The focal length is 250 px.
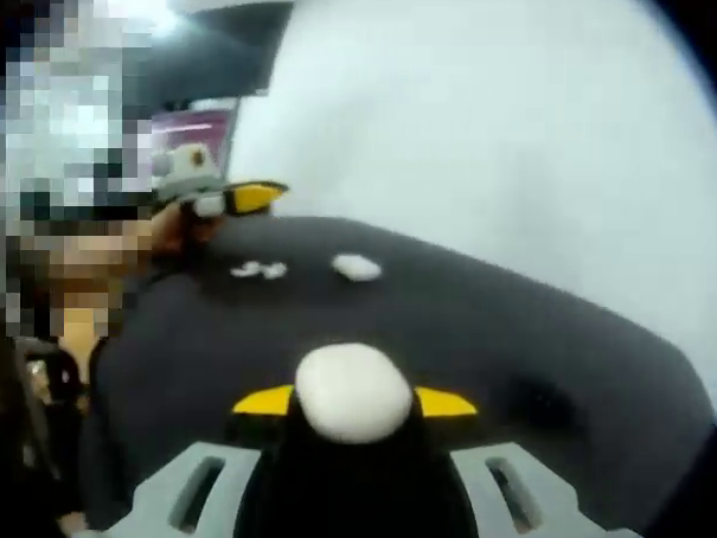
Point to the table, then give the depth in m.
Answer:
(510, 333), 0.217 m

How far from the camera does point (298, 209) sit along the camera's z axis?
3.901 feet

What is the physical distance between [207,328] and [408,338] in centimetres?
16.1

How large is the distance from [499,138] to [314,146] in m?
0.80

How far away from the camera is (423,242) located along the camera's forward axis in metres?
0.67

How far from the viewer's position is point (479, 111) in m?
0.50

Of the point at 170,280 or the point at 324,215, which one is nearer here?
the point at 170,280

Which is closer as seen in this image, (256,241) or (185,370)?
(185,370)

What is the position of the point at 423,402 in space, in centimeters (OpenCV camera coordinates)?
(2.5, 5.1, 8.5)

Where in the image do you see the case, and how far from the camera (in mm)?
[353, 392], 88 mm

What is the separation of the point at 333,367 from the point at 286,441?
0.135 ft

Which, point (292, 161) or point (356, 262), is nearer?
point (356, 262)

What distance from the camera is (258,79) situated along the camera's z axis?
1.694 ft

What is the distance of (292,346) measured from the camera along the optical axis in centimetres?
16.7

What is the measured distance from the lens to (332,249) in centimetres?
44.3

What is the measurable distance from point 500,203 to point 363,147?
1.709 feet

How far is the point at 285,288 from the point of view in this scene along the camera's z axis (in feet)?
0.85

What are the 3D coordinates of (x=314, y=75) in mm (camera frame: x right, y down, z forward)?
(-214, -975, 969)

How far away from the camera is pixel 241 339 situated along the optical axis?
16.3 centimetres
